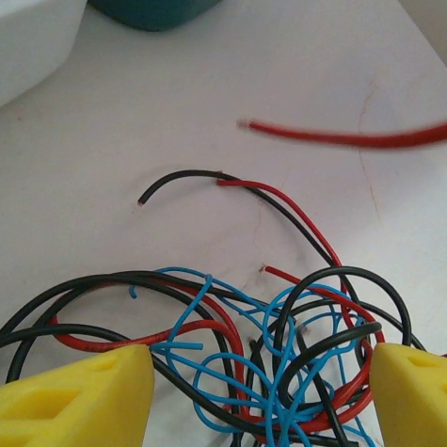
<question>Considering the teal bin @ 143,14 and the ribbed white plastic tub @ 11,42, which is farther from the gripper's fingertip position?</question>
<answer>the teal bin</answer>
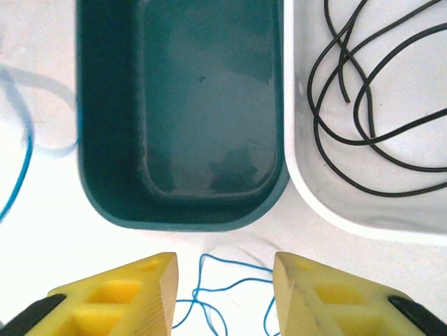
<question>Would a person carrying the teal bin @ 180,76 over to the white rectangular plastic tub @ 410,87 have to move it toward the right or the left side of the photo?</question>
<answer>right</answer>
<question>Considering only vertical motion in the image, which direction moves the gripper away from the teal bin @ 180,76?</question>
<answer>down</answer>
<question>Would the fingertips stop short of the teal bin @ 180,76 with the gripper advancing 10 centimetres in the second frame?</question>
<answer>yep</answer>
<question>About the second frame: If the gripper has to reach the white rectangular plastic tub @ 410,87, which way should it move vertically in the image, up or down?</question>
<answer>up</answer>
